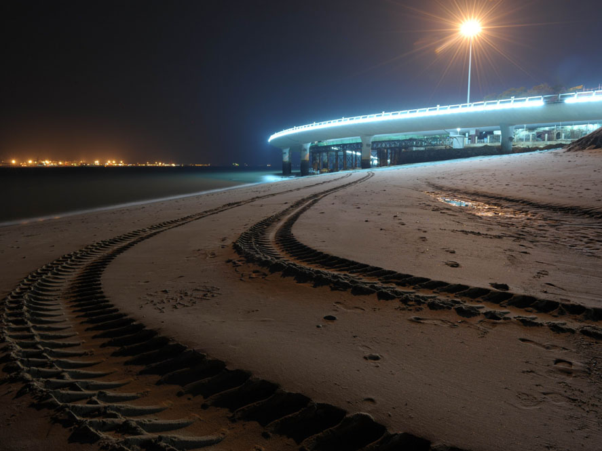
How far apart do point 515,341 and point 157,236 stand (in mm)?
7279

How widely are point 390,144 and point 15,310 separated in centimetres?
7871

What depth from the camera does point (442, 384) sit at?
2151 millimetres

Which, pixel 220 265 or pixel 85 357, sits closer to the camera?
pixel 85 357

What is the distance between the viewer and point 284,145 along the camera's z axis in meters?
76.2

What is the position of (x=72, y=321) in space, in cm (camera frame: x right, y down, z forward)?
(-232, 97, 349)

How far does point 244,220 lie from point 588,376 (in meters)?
7.84

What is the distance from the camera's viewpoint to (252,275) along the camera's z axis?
181 inches

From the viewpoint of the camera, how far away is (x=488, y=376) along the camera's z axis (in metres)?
2.20

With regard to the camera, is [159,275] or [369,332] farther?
[159,275]

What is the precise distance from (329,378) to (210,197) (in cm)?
1693

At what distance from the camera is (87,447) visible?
185 cm

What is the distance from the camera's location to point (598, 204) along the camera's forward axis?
25.1 feet

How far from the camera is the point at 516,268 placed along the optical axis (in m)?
4.19

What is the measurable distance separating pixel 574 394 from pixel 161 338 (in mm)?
3013

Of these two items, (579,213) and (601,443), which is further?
(579,213)

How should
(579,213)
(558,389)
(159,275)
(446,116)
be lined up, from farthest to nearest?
(446,116) → (579,213) → (159,275) → (558,389)

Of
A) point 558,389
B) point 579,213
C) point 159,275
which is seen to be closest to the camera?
point 558,389

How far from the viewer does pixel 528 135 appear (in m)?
47.6

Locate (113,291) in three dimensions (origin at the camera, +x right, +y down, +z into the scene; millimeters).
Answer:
(-2337, 823, 4278)

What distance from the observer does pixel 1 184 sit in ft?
135

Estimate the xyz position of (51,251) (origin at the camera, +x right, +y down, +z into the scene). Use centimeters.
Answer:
(-510, 53, 705)

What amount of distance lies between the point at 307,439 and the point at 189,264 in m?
4.02
